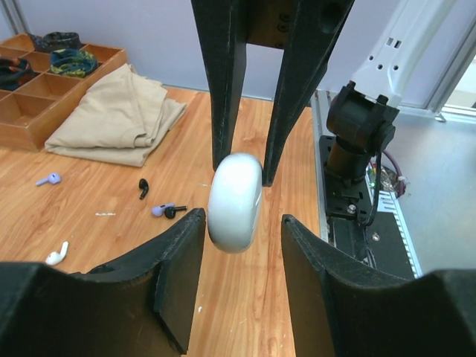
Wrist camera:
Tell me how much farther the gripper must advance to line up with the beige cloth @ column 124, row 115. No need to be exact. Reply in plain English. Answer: Close to 34 centimetres.
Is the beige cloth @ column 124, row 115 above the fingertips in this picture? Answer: Yes.
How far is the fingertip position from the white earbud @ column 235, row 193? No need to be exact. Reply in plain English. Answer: That's about 3 centimetres.
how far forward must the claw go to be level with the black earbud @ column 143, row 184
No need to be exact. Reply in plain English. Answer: Close to 19 centimetres.
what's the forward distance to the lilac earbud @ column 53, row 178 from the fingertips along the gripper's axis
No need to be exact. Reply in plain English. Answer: Estimated 19 centimetres.
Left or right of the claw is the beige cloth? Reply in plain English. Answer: The answer is left.
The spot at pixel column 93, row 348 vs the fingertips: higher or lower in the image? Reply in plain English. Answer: The spot at pixel column 93, row 348 is lower in the image.
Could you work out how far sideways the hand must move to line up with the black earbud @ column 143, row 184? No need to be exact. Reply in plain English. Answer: 15 centimetres left.
